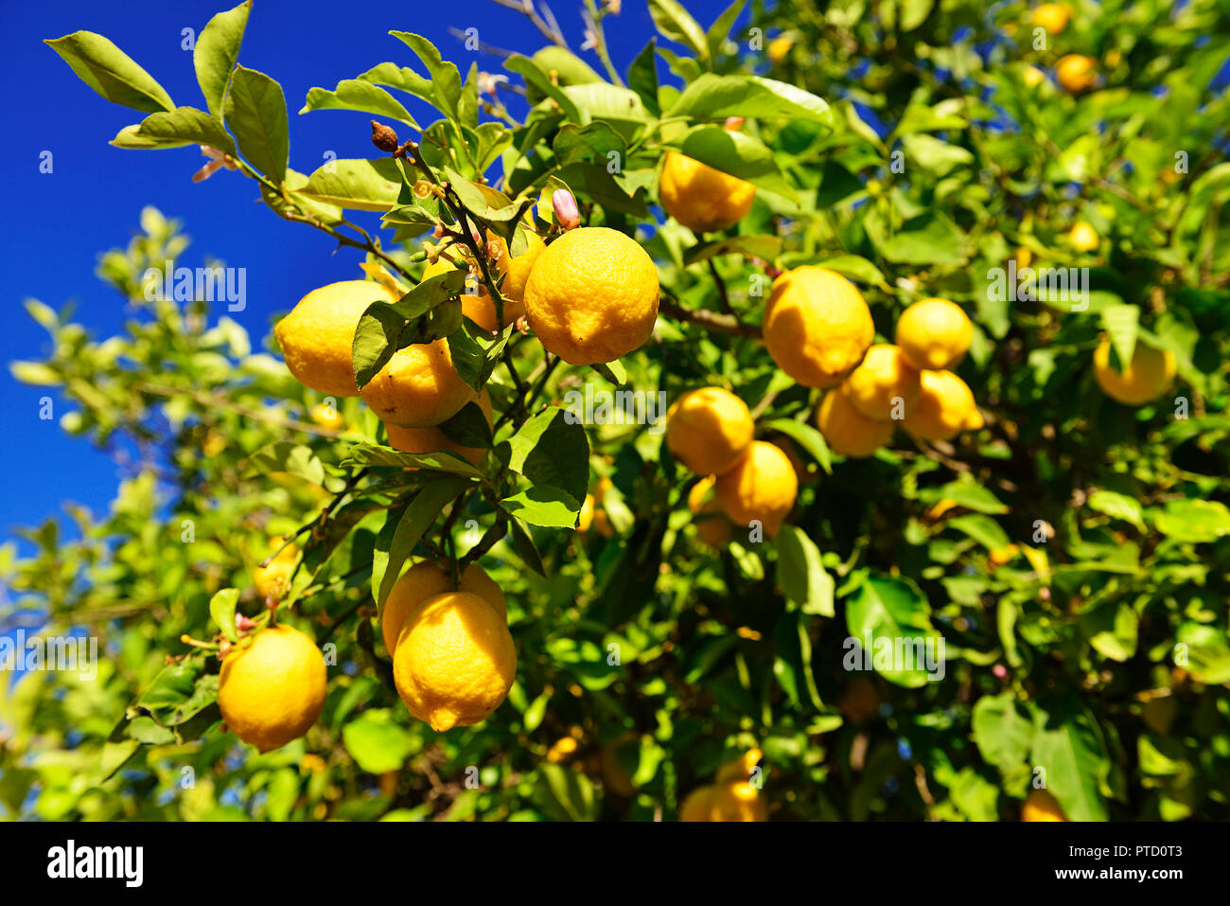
Please tell me how long the green leaf @ (x=748, y=99) is. Use centimetres. Answer in a sentence. It's about 9.1 centimeters long.
need width of the ripe yellow lemon @ (x=454, y=660)
Use centimetres. Answer in a sentence. I'd estimate 6.4 centimeters.
What is the distance between the camera and the green leaf @ (x=748, y=99) in centimetres? Tell me briefly. About 55.3 centimeters from the camera.
